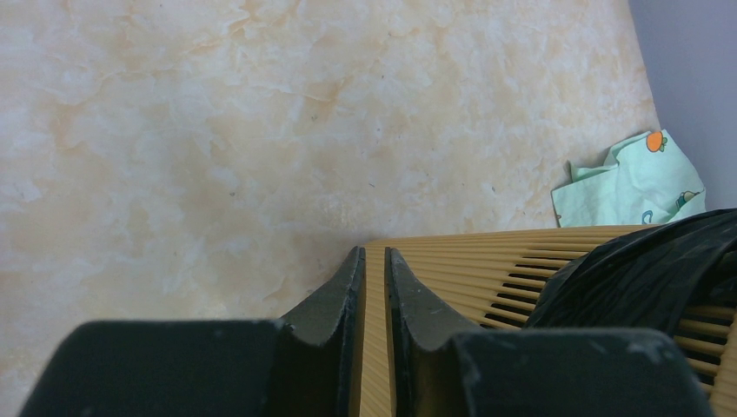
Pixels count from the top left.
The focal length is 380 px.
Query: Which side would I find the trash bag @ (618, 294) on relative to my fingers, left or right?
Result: Right
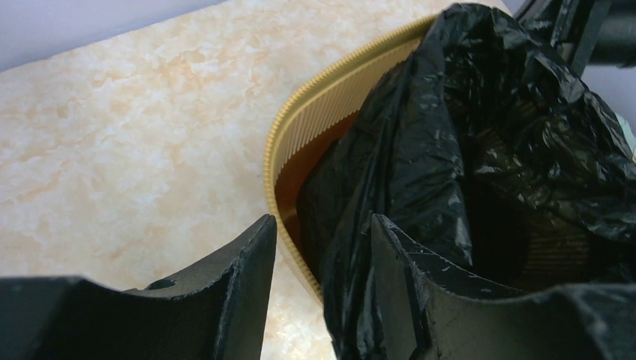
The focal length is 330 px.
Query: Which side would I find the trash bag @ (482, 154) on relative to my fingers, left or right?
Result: Right
